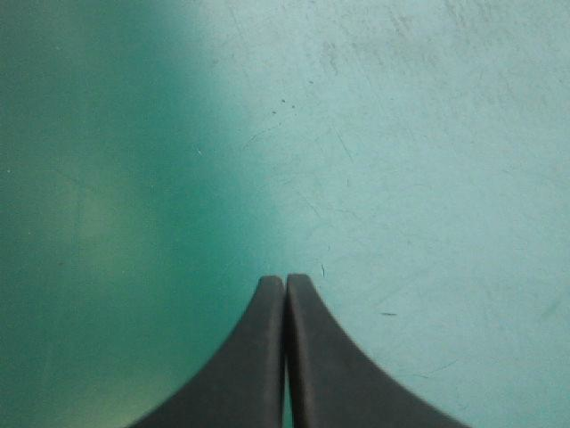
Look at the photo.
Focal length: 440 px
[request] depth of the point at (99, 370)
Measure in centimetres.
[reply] 29.0 centimetres.
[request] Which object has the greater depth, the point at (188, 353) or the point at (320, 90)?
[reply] The point at (320, 90).
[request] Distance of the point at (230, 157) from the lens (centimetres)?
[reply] 35.2 centimetres.
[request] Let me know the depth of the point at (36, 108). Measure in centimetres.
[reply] 39.2 centimetres.
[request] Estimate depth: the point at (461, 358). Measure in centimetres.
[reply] 27.2 centimetres.
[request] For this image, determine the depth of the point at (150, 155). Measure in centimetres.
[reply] 35.9 centimetres.
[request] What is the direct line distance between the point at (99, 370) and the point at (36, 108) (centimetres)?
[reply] 23.7 centimetres.
